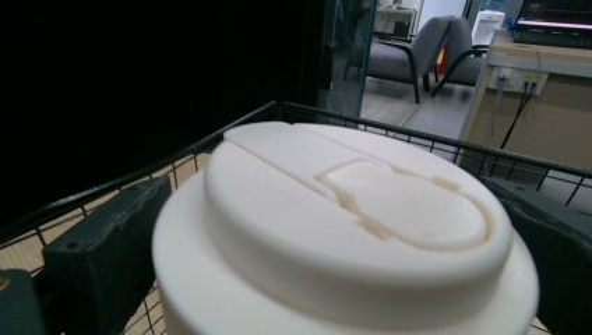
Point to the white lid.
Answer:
(349, 210)

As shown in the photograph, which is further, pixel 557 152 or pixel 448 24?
pixel 448 24

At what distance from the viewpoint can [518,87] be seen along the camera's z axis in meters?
1.122

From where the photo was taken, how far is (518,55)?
1.094 m

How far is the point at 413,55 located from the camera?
9.577 feet

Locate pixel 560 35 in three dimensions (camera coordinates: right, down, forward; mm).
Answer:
(1127, -560, 1283)

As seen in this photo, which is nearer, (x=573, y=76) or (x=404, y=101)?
(x=573, y=76)

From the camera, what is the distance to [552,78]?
1.078m

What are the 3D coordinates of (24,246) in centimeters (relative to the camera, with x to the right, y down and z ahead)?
(-26.6, 7.8, 29.6)

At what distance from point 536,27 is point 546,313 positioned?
1746mm

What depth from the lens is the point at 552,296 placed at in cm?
6.5

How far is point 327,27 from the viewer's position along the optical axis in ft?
3.914

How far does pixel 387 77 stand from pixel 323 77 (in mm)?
2024

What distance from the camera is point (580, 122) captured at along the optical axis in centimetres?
109.6

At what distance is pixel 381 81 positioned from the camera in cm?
353.2

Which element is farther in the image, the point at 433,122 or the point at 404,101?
the point at 404,101

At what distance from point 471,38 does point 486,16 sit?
578 mm

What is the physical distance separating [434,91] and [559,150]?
7.266ft
